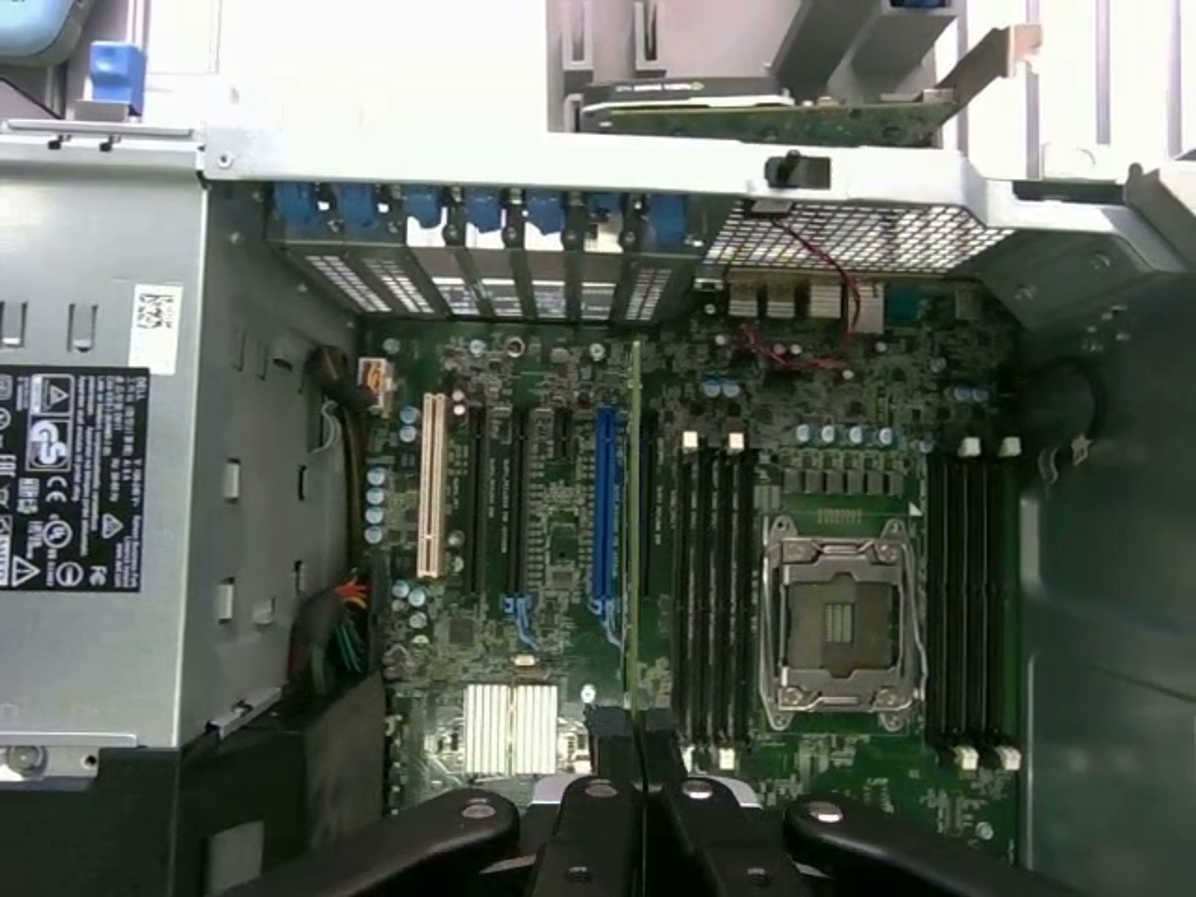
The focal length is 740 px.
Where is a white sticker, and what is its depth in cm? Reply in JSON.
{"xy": [156, 303], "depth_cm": 21.1}
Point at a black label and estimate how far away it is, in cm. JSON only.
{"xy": [71, 421], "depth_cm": 20.8}
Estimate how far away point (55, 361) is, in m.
0.209
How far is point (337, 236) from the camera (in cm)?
25.1
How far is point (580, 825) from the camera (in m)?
0.091
